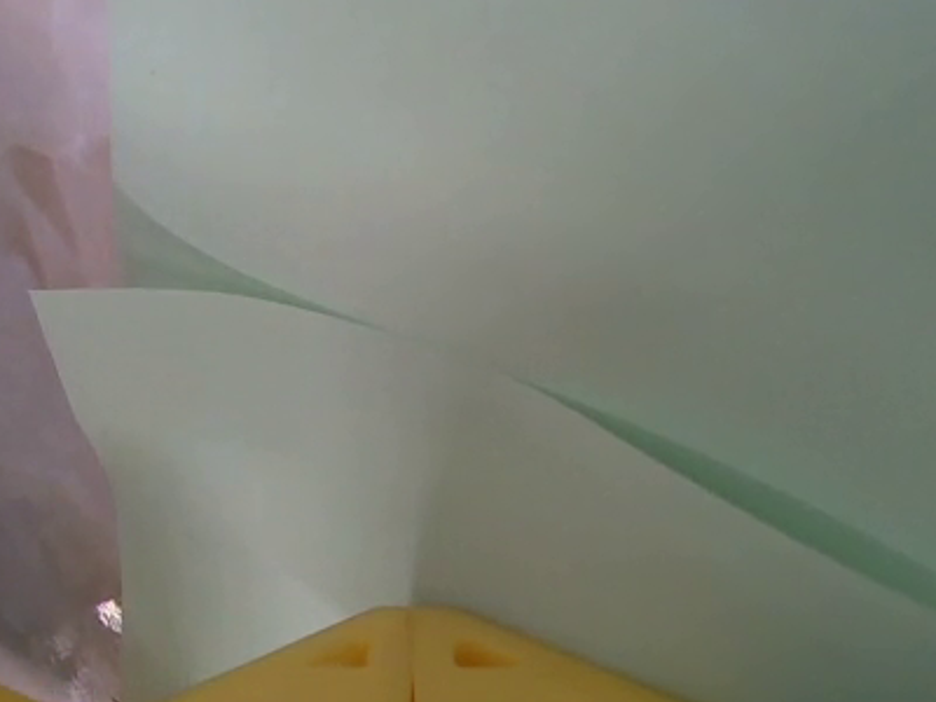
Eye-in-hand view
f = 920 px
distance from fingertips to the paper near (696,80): 2.5 inches
